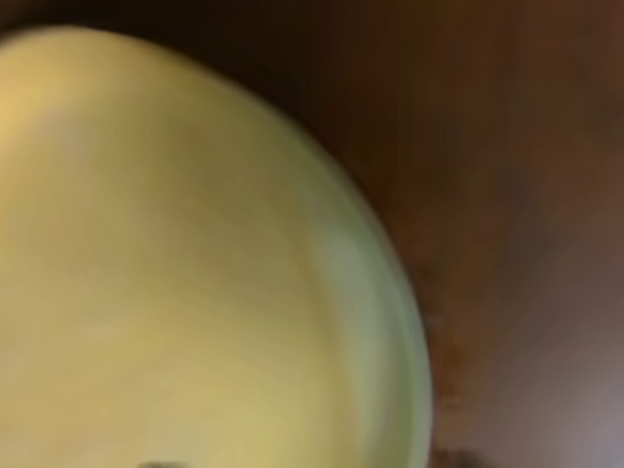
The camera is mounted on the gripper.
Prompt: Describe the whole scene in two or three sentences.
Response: A large, pale yellow rounded object with a greenish rim, possibly a plate or bowl, fills the left side of the view. It is against a dark brown surface that looks lighter and shinier toward the lower right. The image is blurry, and small dark shapes just show at the bottom edge.

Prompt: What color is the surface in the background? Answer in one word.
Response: Brown

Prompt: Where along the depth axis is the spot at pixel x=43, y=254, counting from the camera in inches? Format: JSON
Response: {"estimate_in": 7.8}

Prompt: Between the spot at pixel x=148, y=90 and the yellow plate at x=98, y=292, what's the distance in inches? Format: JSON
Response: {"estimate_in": 2.5}

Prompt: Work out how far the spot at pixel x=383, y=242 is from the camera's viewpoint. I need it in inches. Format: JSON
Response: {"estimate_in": 7.1}

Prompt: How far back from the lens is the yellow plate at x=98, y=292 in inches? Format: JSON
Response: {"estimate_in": 7.8}

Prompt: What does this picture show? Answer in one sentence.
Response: It is a blurry close-up of a smooth, rounded, yellowish object with a pale green edge, against a dark brown surface.

